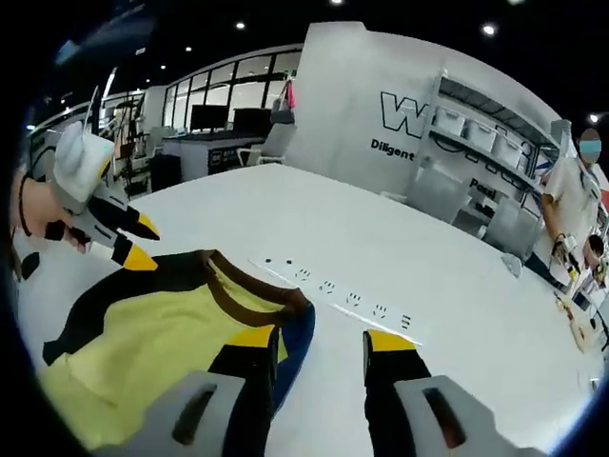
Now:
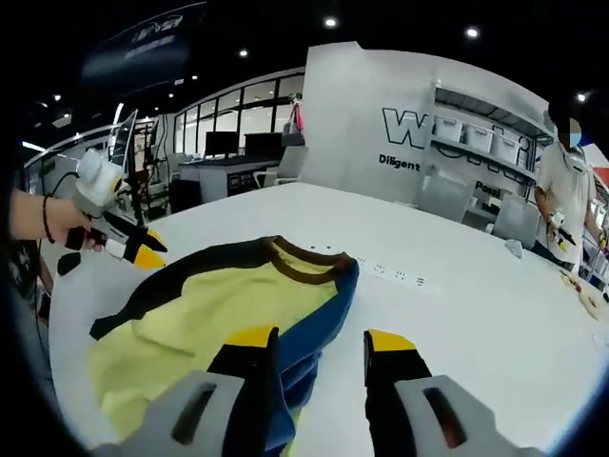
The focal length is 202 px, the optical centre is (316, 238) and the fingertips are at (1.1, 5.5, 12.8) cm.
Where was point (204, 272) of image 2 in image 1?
[129, 298]
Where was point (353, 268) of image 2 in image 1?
[307, 314]
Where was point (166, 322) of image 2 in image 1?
[86, 369]
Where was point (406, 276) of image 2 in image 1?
[388, 313]
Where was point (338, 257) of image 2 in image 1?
[288, 293]
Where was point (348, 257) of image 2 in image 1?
[301, 296]
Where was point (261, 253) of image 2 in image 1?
[195, 271]
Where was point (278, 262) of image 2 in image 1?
[215, 286]
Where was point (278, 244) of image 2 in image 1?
[215, 261]
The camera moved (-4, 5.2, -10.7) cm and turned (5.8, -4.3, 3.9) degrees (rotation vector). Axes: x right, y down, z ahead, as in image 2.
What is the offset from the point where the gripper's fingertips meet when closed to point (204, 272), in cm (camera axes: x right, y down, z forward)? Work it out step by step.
Same point in image 1: (129, 298)
Lens distortion: too large to triangulate
Depth by eye: about 27.0 cm
Right of the camera: about -17.1 cm
Down from the camera: about 5.2 cm
From the fingertips = (right, down, depth) - fingertips = (-17.1, 5.2, 27.0) - (1.1, 5.5, 12.8) = (-18.2, -0.3, 14.2) cm
Between the fingers? no
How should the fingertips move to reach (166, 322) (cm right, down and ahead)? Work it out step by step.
Same point in image 1: (86, 369)
Lens distortion: too large to triangulate
Depth by eye: about 16.0 cm
Right of the camera: about -16.4 cm
Down from the camera: about 9.1 cm
From the fingertips = (right, down, depth) - fingertips = (-16.4, 9.1, 16.0) - (1.1, 5.5, 12.8) = (-17.5, 3.6, 3.2) cm
Between the fingers? no
